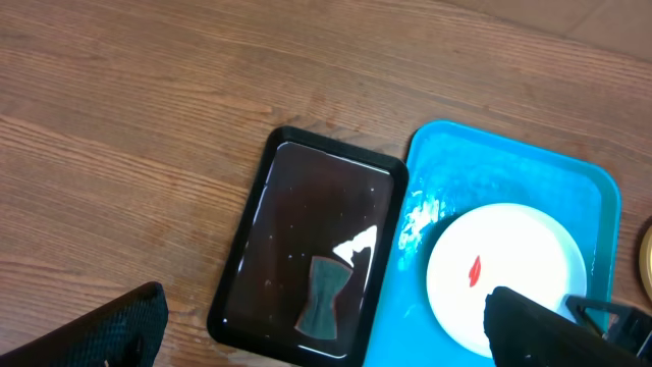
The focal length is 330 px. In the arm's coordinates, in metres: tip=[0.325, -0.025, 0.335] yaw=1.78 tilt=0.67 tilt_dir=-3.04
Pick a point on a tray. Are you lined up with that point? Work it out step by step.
Tray: pixel (474, 168)
Spot straight below the gripper: (303, 265)
Offset right in the picture ~ 0.237 m
Offset up in the picture ~ 0.135 m
Picture right, in the arm's axes = (cos(yaw), sin(yaw)) = (cos(1.78), sin(1.78)) = (-0.208, 0.978)
Picture up, in the arm's axes = (-sin(yaw), cos(yaw)) = (-0.978, -0.208)
Move = offset right * picture right + offset up * picture up = 0.237 * (-0.208, 0.978) + 0.135 * (-0.978, -0.208) = (-0.181, 0.204) m
Goal = tip + move = (0.325, -0.025) + (-0.181, 0.204) = (0.144, 0.179) m
Length of the move = sqrt((-0.181)**2 + 0.204**2) = 0.273 m
Lined up (within 0.02 m)? 0.273 >= 0.02, so no
